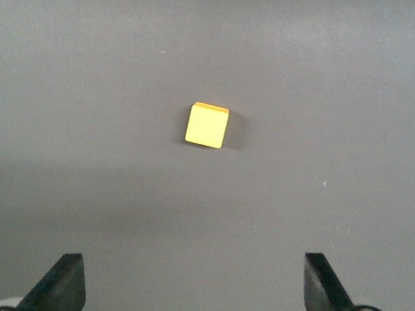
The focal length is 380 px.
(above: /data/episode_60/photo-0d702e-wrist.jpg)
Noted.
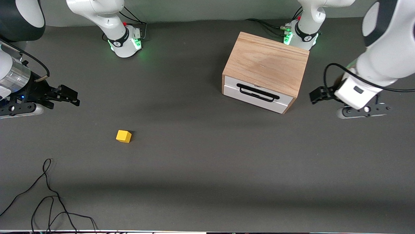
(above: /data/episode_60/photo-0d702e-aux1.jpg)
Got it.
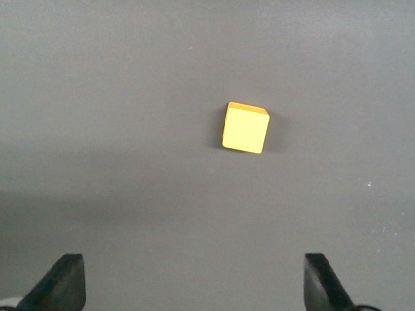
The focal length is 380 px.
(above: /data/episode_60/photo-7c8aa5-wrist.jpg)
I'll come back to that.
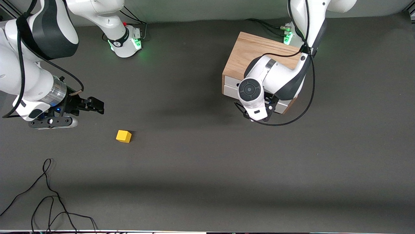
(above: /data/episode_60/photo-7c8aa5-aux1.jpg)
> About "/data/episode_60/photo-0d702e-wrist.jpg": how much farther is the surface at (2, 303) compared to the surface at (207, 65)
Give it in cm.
10.6 cm
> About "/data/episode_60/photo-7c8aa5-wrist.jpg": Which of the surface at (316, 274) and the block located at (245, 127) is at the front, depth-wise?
the surface at (316, 274)
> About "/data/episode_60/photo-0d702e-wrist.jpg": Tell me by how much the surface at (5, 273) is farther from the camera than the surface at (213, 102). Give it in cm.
8.5 cm
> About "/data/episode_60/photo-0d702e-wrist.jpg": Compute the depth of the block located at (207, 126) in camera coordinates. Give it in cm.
50.8 cm
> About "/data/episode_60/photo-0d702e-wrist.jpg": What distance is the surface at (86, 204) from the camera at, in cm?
60.0 cm
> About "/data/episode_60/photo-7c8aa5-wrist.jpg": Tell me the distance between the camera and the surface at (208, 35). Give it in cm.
47.9 cm
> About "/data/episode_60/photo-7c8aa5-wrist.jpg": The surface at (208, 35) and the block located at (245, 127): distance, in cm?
13.1 cm
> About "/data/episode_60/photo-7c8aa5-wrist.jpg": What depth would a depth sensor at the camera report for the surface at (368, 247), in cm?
55.2 cm
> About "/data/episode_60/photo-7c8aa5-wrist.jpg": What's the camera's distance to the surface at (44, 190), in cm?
54.6 cm
